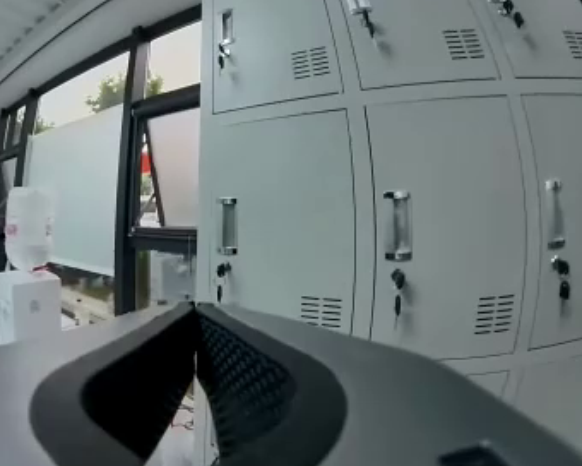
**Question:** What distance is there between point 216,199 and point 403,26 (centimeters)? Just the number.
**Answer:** 49.3

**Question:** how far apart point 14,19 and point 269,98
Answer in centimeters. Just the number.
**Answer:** 269.7

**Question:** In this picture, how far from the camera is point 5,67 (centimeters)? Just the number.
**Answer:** 119.8

